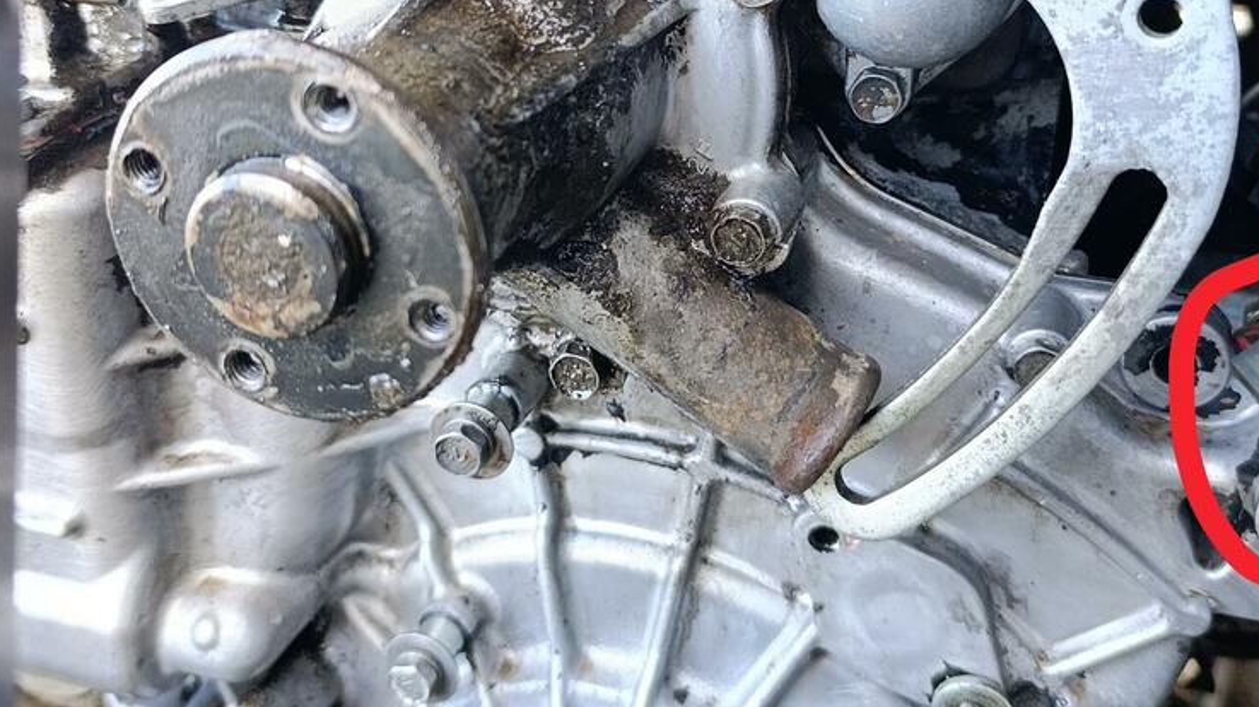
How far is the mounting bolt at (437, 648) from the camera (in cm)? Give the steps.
Edge pixels: (448, 604), (410, 704)
True size ≈ 3.1 cm
Apparent size = sqrt((448 - 410)^2 + (704 - 604)^2) = 107 px
Focal length ≈ 1330 px
Depth = focal length * true size / apparent size = 1330 * 3.1 / 107 = 38.5 cm
